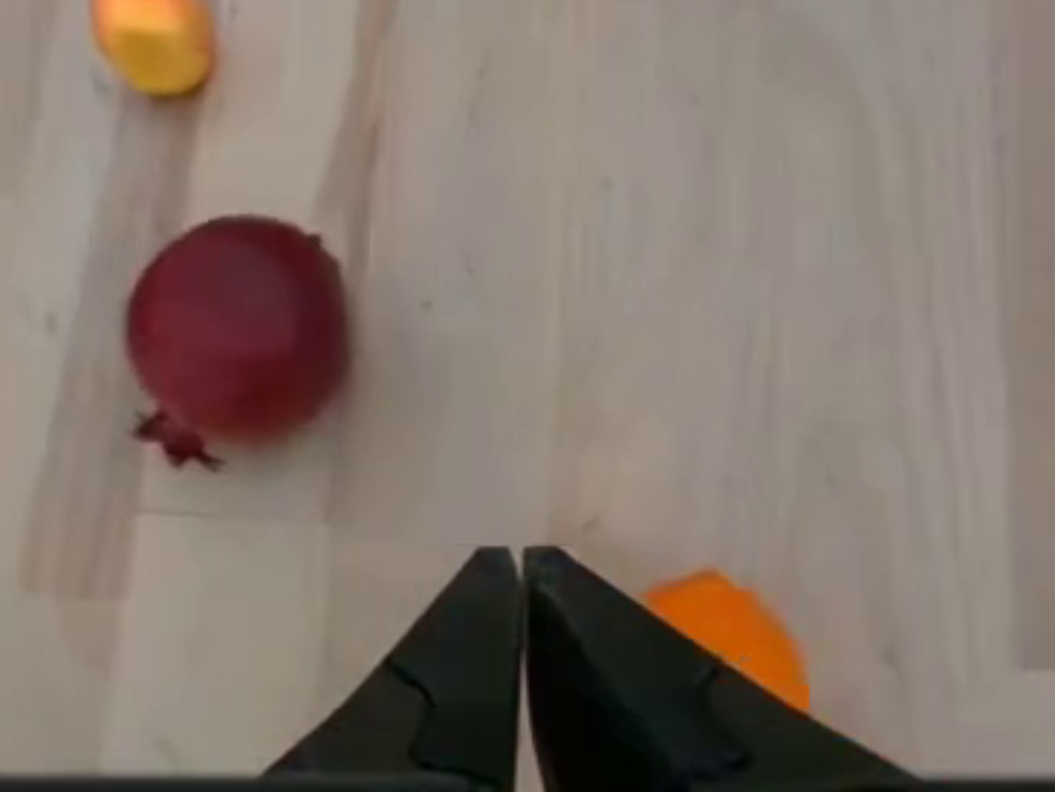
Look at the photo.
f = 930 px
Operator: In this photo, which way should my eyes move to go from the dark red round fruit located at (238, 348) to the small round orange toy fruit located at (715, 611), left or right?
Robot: Right.
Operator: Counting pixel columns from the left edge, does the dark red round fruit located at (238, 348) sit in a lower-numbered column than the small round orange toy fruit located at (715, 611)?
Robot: Yes.
